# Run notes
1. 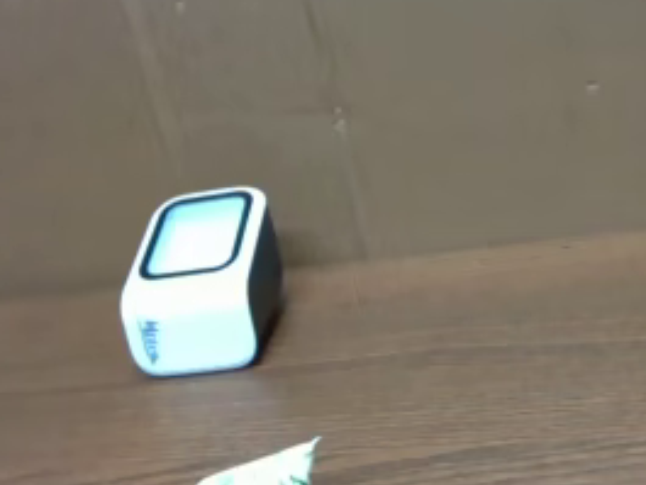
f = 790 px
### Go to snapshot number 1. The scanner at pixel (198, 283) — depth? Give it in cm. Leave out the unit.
53

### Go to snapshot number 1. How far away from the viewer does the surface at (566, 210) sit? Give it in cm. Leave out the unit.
60

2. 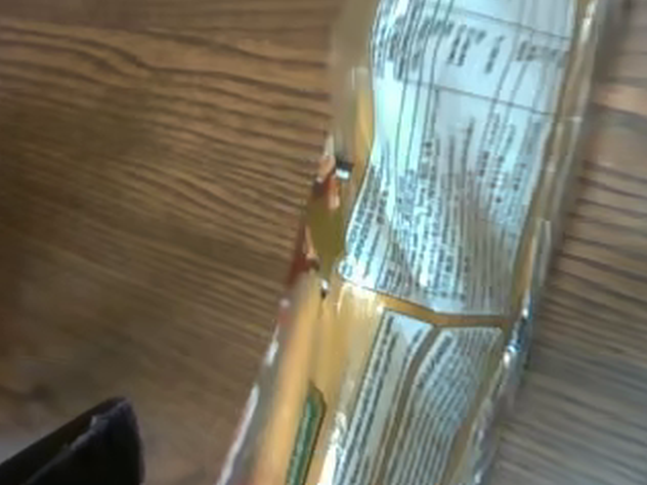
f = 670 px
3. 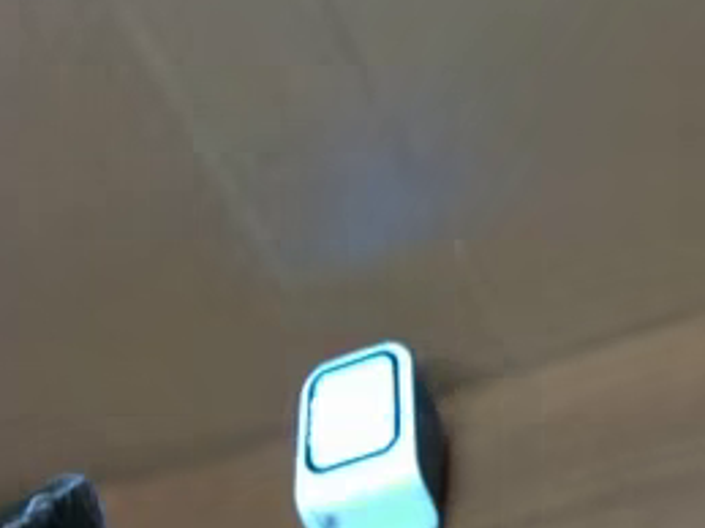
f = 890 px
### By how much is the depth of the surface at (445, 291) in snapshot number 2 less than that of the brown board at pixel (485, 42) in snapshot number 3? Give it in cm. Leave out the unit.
43

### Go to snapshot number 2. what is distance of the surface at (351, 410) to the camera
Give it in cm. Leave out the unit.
15

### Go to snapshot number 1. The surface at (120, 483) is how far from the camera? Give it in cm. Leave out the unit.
45

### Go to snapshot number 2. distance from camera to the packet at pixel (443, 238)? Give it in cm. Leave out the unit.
15

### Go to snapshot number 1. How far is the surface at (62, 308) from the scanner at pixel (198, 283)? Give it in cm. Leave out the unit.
24

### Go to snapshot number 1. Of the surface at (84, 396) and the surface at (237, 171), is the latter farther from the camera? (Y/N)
Y

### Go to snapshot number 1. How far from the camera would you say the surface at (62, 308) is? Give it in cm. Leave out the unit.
71

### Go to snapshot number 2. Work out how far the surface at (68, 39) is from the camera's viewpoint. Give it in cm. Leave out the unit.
29

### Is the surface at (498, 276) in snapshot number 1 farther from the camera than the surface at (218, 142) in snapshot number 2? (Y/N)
Y

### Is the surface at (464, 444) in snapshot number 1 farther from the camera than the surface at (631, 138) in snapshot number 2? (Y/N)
Y

